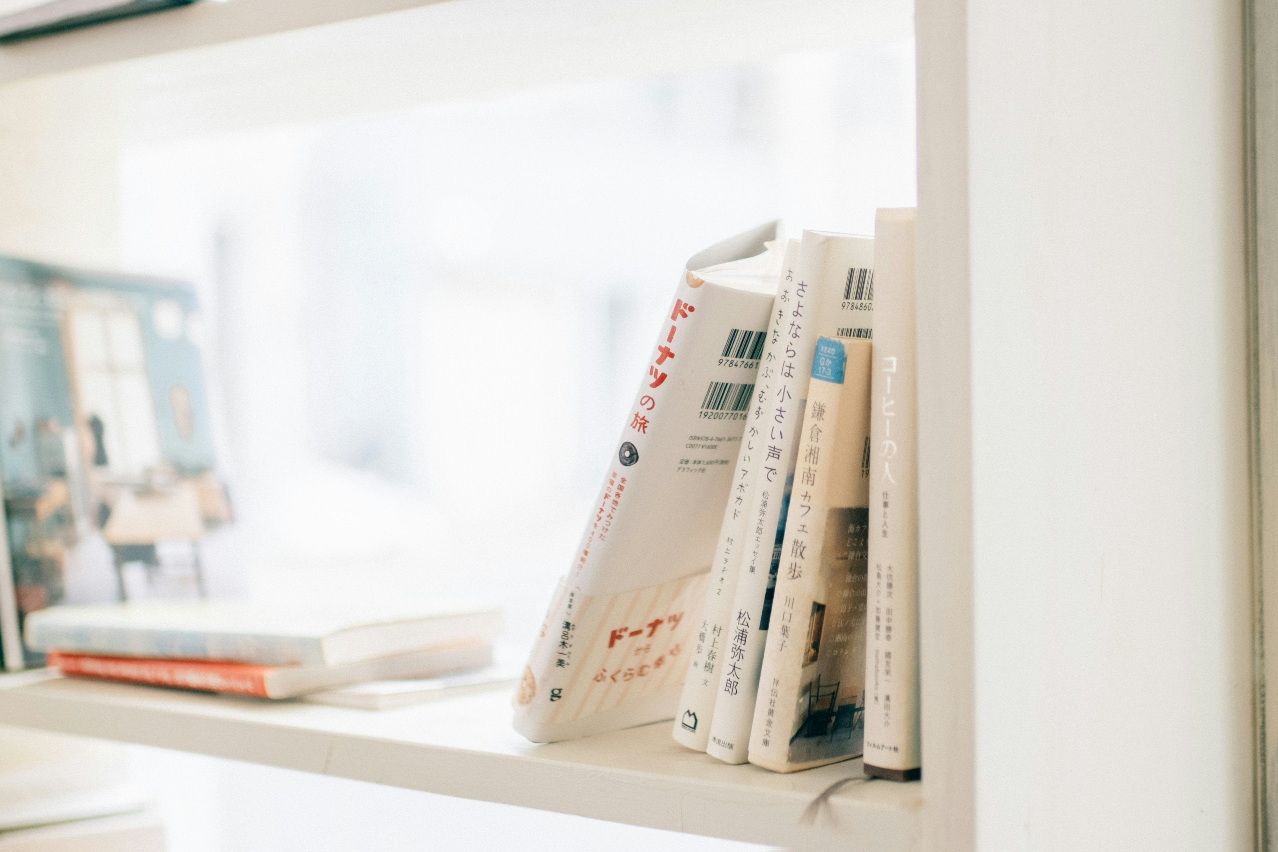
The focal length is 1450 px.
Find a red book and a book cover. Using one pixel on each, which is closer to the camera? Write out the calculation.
Red book: at (271, 673), depth: about 55.5 cm
Book cover: at (892, 519), depth: about 43.3 cm
Comparison: 43.3 < 55.5
Closer to the camera: book cover
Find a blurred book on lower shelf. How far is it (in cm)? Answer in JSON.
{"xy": [256, 632], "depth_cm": 57.3}
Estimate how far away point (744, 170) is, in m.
0.765
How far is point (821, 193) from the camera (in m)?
0.739
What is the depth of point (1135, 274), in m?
0.466
